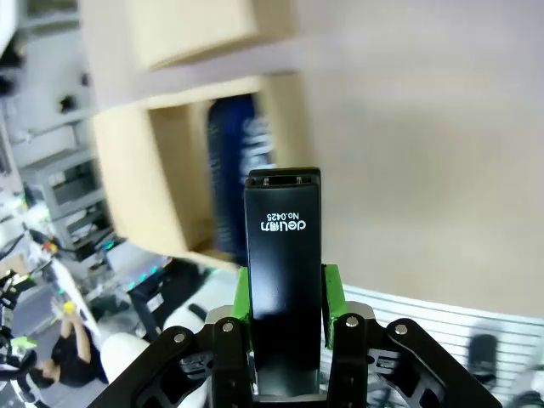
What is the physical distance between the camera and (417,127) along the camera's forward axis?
296mm

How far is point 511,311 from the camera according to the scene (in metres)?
0.307

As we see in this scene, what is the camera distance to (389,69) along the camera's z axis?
0.285 meters

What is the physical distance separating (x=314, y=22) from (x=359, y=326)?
320 mm

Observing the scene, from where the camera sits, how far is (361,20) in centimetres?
27.6

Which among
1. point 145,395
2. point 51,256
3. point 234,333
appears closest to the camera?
point 145,395

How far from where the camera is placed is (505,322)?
448mm

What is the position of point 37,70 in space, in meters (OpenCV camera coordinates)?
(-2.568, -1.531, 2.453)

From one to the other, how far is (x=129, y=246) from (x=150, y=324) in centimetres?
58.3

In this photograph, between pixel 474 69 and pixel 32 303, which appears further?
pixel 32 303

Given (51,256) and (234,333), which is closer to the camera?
(234,333)

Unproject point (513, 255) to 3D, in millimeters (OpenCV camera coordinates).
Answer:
(284, 53, 283)

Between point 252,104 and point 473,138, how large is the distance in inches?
9.48

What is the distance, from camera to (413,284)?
37.5 centimetres

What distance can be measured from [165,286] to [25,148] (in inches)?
99.80

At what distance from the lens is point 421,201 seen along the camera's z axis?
32.7cm

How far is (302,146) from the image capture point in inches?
13.73

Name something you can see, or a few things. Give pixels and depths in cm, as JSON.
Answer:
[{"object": "pouch", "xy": [230, 170], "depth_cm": 33.8}, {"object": "box", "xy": [127, 144], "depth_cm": 42.4}, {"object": "black stapler", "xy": [284, 254], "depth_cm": 11.6}]
